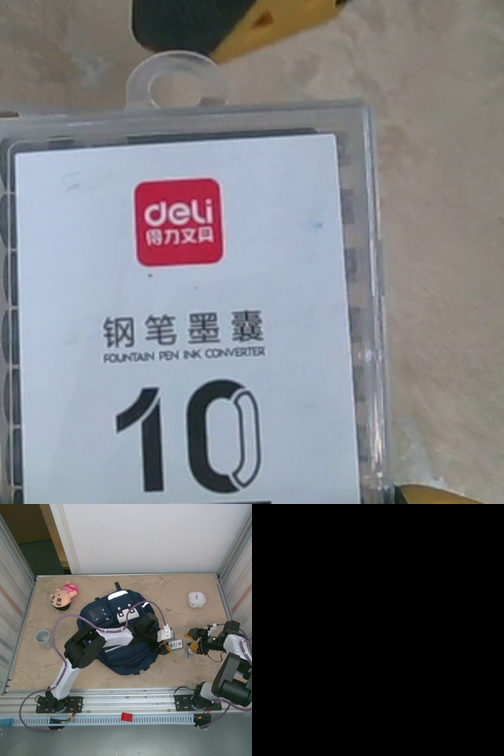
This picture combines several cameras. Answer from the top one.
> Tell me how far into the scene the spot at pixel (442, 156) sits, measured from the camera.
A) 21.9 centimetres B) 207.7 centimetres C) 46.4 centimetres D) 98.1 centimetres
A
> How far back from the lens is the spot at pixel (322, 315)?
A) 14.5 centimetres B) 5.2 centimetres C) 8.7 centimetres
C
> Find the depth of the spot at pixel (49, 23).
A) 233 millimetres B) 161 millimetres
A
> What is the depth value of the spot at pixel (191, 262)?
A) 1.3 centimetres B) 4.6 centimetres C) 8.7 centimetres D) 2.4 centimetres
C
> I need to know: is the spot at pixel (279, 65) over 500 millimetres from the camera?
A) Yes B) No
B
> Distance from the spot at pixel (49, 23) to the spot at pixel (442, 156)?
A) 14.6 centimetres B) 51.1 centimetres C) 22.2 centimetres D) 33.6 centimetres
A
